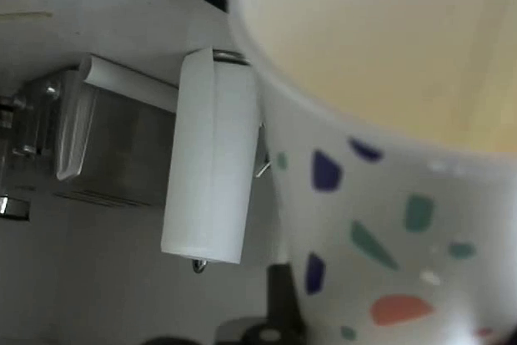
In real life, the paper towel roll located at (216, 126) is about 11 inches long.
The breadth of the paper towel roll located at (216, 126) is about 4 inches.
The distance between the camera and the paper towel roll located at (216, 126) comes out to 33 inches.
